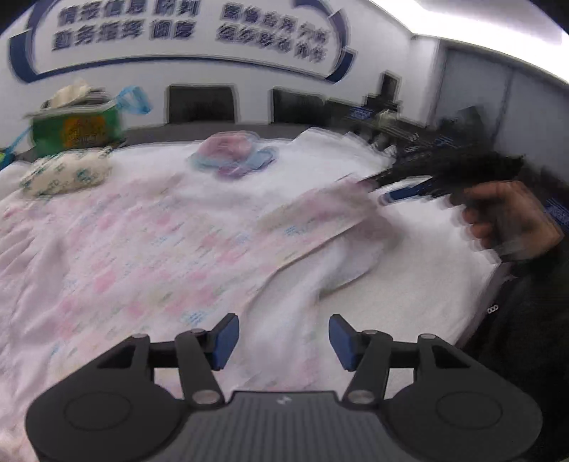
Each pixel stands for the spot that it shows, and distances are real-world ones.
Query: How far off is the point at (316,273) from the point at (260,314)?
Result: 7.0 cm
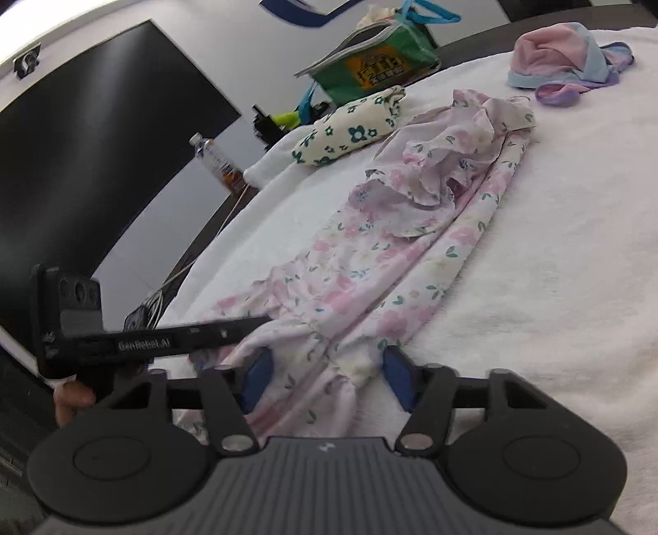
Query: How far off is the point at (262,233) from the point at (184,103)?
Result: 221.1 cm
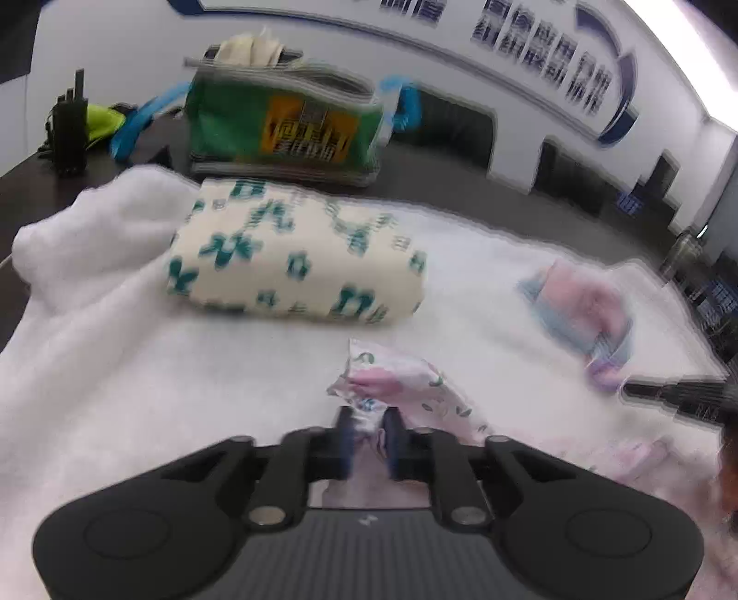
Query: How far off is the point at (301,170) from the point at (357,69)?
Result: 197.2 cm
